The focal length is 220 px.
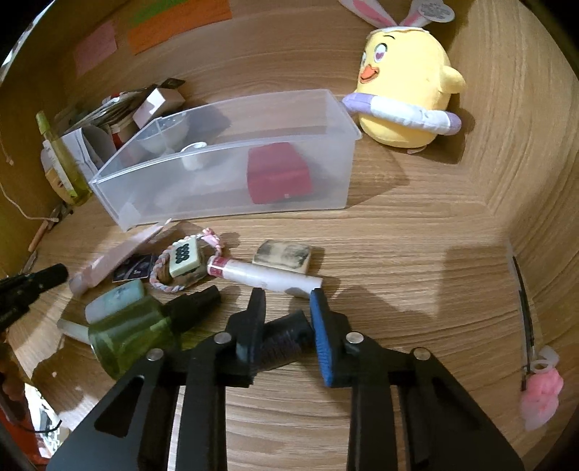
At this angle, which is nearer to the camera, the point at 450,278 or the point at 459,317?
the point at 459,317

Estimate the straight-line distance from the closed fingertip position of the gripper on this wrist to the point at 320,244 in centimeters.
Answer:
6.3

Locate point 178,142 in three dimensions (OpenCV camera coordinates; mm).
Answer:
(-163, -151, 292)

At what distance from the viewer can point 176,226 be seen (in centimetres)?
21.0

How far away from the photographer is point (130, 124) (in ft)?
0.93

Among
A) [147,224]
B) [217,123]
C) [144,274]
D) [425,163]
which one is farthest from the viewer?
[217,123]

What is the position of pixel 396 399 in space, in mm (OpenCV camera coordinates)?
(64, 91, 92)

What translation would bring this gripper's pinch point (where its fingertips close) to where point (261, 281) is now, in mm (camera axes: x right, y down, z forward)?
(-17, -10, 17)

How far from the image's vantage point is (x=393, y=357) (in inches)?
2.67

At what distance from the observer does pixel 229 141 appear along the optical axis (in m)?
0.30

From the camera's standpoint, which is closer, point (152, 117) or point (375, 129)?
point (375, 129)

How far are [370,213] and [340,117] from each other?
94 millimetres

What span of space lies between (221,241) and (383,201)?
0.15 metres

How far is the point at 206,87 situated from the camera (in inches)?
12.33

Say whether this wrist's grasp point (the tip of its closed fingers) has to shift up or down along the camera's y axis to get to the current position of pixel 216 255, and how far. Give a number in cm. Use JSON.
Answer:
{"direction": "up", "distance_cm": 2.5}

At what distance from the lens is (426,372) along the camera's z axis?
0.177 ft

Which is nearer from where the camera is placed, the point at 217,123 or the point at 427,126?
the point at 427,126

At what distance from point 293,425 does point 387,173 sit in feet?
0.82

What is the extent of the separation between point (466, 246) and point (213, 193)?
23.2 cm

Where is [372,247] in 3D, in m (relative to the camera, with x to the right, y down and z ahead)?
(0.068, 0.006, 0.167)

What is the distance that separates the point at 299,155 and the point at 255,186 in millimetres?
46

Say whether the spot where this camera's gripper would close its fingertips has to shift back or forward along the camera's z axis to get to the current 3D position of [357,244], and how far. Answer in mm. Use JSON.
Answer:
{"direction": "forward", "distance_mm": 41}

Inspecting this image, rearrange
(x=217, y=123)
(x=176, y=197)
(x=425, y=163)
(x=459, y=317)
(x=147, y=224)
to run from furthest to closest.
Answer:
1. (x=217, y=123)
2. (x=425, y=163)
3. (x=147, y=224)
4. (x=176, y=197)
5. (x=459, y=317)

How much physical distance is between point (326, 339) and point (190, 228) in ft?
0.57

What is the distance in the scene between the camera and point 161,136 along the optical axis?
0.28 meters

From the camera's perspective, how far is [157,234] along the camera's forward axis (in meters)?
0.20

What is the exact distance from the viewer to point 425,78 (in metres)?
0.15
